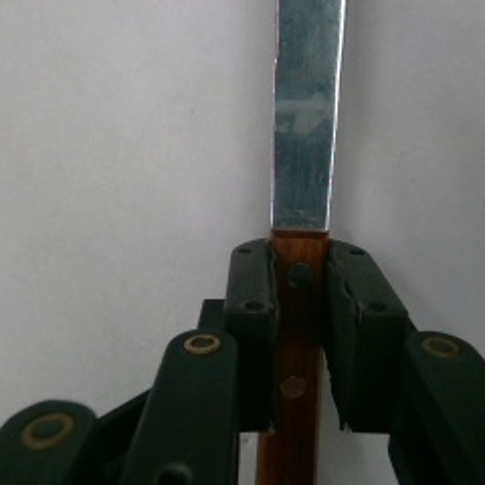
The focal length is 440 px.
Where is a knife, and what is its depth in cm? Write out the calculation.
Pixel: (310, 140)
Endpoints: (271, 241), (325, 243)
Span in the image = √((325 - 271)² + (243 - 241)²) = 54 px
Actual span ≈ 1.1 cm
Distance = focal length × actual span / span in the image = 440 × 1.1 / 54 = 9.0 cm
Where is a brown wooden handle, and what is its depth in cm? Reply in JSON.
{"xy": [285, 445], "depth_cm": 9.2}
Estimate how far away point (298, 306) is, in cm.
9.0
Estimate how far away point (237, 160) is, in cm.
11.2
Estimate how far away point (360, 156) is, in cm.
11.2
